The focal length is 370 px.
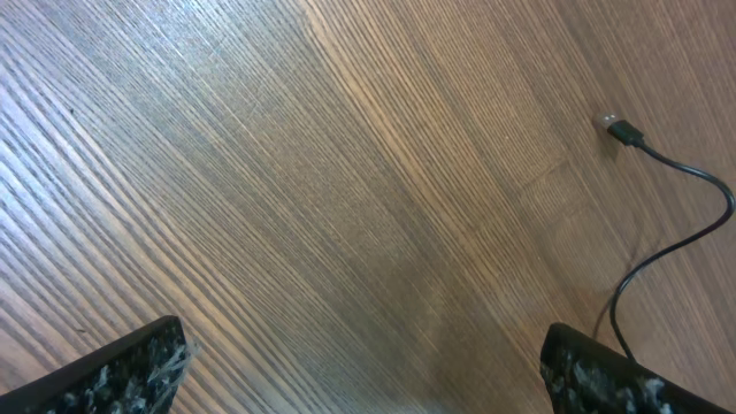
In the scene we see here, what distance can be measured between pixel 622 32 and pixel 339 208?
22.2 centimetres

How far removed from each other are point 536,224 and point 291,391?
0.198m

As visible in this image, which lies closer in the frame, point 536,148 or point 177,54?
point 177,54

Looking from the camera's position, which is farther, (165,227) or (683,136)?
(683,136)

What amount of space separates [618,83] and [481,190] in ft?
0.400

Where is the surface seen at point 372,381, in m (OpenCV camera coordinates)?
(0.002, 0.116, 0.251)

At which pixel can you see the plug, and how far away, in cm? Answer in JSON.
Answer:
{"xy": [621, 129], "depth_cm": 25.4}

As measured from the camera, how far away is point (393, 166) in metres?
0.228

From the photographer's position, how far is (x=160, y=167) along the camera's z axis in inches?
7.87

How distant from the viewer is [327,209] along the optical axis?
22.4 cm

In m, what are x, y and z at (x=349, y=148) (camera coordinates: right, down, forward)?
(-0.012, -0.035, 0.220)

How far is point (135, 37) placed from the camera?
18.7 cm

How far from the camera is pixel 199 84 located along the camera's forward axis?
0.197m

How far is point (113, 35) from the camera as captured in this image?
0.185 metres

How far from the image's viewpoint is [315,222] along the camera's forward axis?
22.4 cm

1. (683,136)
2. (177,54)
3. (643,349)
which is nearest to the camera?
(177,54)

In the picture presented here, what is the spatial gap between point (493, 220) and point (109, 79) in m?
0.236

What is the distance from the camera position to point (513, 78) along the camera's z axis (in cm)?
23.5
